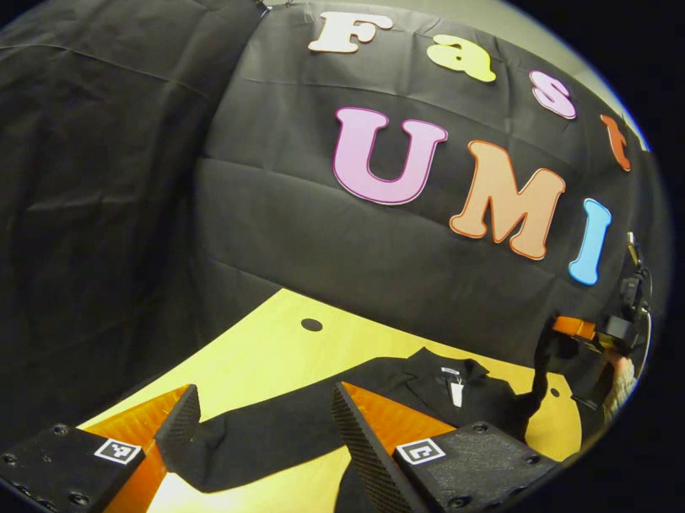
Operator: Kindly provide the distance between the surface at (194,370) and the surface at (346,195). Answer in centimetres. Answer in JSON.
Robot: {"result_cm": 60.9}
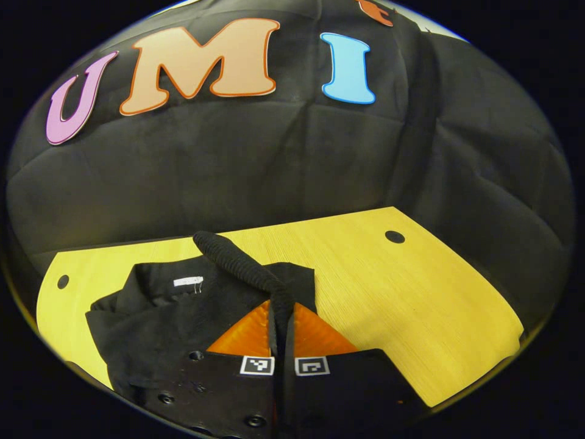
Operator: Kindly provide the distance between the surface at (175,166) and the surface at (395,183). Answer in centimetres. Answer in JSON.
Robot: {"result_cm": 66.1}
